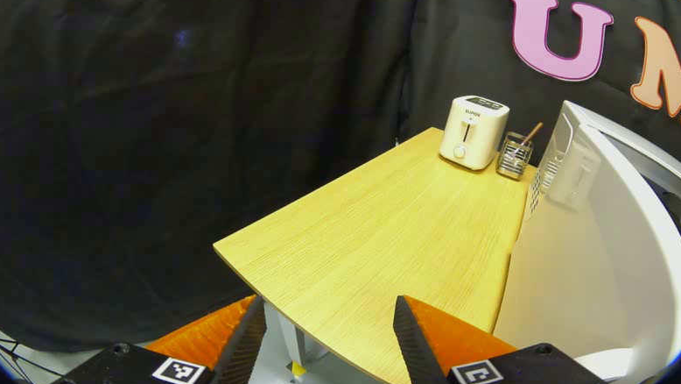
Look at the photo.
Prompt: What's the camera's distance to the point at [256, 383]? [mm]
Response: About 748 millimeters.

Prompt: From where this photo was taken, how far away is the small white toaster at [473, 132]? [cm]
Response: About 57.6 centimeters.

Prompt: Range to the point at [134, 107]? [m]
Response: About 0.326 meters.

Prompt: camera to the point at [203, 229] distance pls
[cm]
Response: About 54.8 centimeters.

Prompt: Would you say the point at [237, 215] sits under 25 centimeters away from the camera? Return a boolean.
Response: False

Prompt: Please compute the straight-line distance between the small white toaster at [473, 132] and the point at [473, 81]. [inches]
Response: About 12.2 inches.

